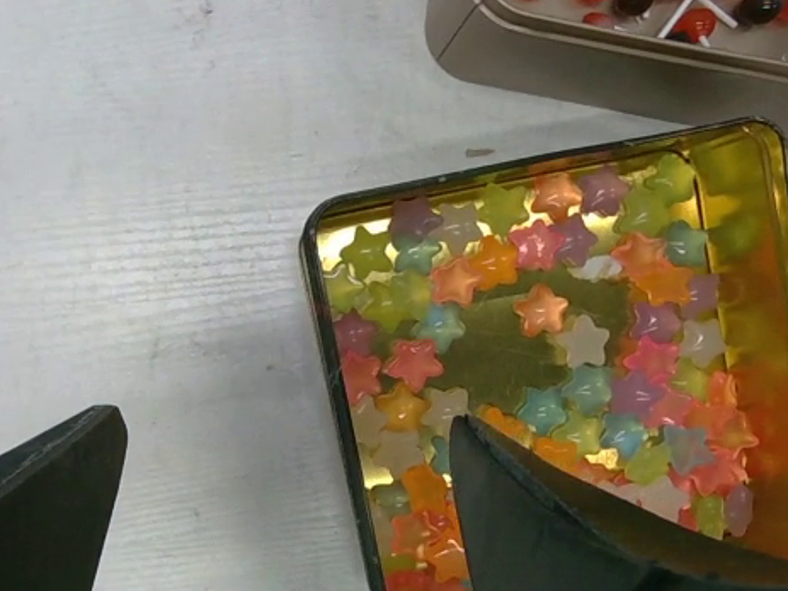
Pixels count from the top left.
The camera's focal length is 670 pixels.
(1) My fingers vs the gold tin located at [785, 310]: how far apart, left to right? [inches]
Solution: right by 7.0
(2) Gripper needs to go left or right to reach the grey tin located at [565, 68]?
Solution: right
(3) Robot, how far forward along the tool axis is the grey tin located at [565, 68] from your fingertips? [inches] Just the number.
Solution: 6.1
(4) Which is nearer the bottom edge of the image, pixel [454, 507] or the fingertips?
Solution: pixel [454, 507]
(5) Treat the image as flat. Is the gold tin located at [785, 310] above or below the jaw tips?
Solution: above
